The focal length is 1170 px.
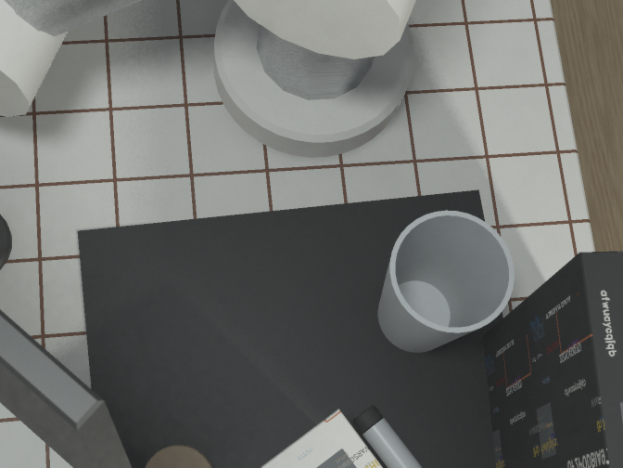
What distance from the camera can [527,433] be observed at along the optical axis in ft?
2.21

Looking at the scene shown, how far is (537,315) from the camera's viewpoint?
25.51 inches

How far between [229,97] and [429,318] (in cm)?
19.4

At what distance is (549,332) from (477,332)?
139mm

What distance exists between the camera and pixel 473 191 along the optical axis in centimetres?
79.4

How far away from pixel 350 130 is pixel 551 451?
248 millimetres

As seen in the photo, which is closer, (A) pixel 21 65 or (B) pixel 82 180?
(A) pixel 21 65

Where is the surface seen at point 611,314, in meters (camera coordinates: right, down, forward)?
(0.145, 0.039, 0.569)

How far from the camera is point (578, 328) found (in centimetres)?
58.1

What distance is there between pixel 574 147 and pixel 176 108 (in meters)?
0.28

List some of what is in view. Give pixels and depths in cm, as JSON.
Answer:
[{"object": "cup", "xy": [444, 280], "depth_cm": 75.2}]

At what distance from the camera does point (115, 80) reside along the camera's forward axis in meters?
0.79

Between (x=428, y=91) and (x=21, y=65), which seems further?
(x=428, y=91)

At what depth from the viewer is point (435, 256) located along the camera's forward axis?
72.7 centimetres

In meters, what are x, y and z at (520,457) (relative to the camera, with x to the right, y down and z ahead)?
(0.122, 0.130, 0.686)

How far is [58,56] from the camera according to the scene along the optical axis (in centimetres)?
79.3

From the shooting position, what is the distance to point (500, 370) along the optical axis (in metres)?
0.72

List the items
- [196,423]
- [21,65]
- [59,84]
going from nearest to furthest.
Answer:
[21,65], [196,423], [59,84]
